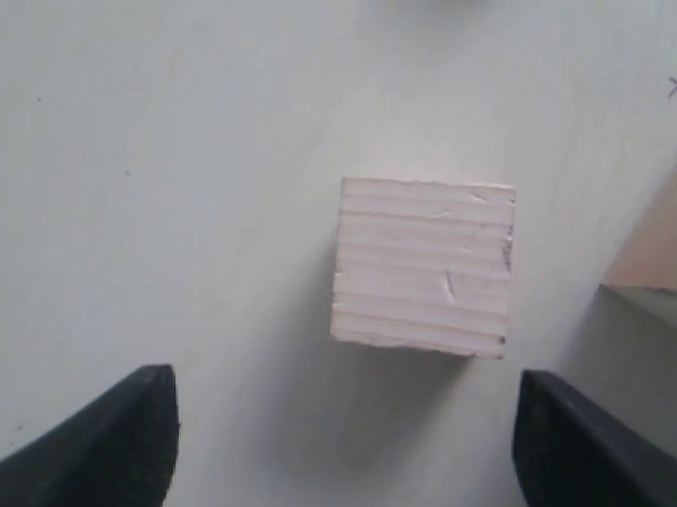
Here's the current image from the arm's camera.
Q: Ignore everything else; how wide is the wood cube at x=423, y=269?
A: 4.9 cm
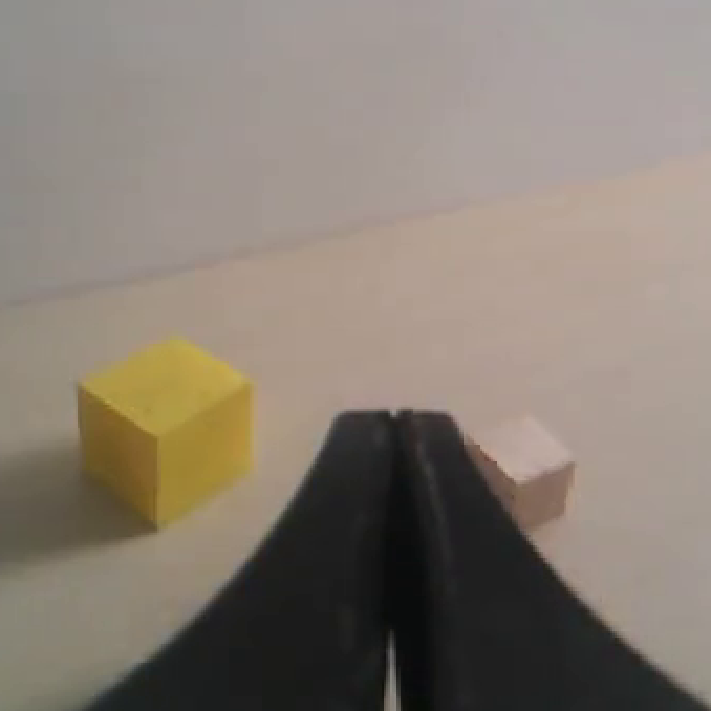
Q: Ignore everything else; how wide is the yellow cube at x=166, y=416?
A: 9.5 cm
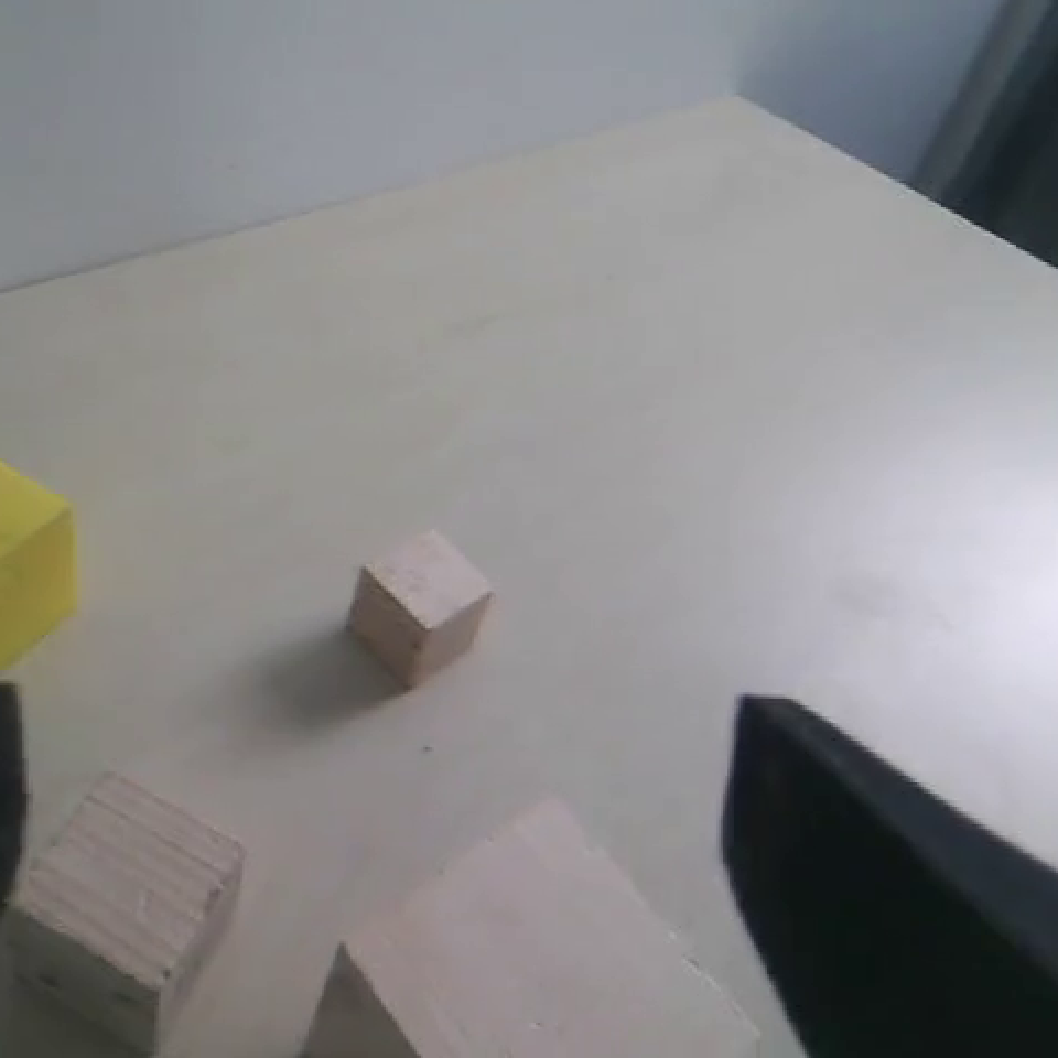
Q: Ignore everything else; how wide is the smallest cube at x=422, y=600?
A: 5.3 cm
